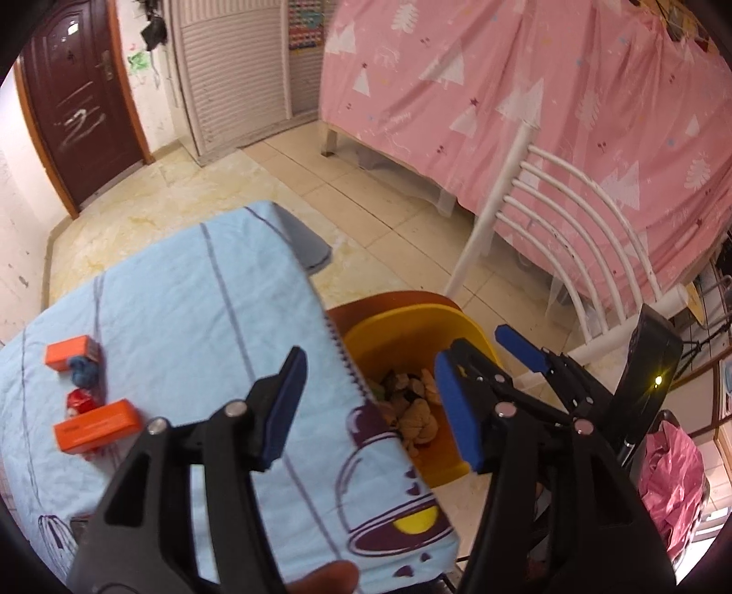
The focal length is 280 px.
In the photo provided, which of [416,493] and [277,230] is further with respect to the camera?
[277,230]

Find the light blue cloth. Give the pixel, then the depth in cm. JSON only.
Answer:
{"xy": [182, 292], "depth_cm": 23.2}

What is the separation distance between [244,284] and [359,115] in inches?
54.56

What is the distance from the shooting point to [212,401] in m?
0.184

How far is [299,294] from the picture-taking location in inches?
9.63

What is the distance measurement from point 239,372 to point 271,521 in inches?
4.74

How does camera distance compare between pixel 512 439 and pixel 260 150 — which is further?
pixel 260 150

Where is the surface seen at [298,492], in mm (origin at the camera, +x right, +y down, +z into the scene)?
(-50, 142, 154)

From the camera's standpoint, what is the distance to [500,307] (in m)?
1.171

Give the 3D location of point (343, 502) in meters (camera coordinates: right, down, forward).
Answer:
(-0.019, 0.149, 0.154)

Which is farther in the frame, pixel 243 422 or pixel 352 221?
pixel 352 221

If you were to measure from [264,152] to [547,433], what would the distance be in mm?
2063

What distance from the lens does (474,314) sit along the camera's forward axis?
1.140 metres

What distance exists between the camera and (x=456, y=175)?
1.117m

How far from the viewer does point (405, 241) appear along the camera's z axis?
1.328 m

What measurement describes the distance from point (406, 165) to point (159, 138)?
2047mm

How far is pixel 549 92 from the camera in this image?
2.269 ft

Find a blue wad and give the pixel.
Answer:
(84, 373)

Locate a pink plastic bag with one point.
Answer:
(673, 484)

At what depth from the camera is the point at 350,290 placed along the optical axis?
1156 mm
